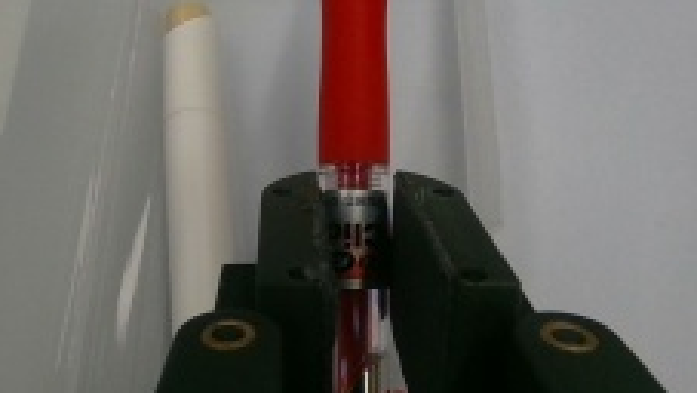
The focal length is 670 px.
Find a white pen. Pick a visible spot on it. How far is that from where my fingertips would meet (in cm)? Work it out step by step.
Where the fingertips would meet: pixel (354, 228), depth ≈ 11.4 cm
White pen: pixel (201, 216), depth ≈ 13.3 cm
Forward = object depth − fingertip depth = 13.3 − 11.4 = 1.9 cm
Right of the fingertips ≈ -2.9 cm
Down from the fingertips ≈ -0.1 cm
Total distance = √(forward² + right² + down²) = √(1.9² + (-2.9)² + (-0.1)²) = 3.5 cm
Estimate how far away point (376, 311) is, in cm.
9.3
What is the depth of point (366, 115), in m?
0.098
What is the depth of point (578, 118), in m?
0.144
